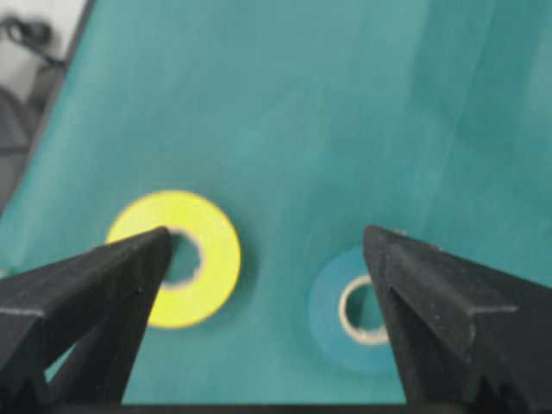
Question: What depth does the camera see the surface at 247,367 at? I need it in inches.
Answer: 12.5

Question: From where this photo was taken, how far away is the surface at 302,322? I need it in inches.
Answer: 12.5

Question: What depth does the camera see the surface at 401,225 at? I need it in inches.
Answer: 12.6

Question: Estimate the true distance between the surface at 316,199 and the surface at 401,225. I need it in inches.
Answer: 2.0

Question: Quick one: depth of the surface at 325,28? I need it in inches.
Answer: 12.7

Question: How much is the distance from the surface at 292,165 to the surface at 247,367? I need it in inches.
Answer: 4.6

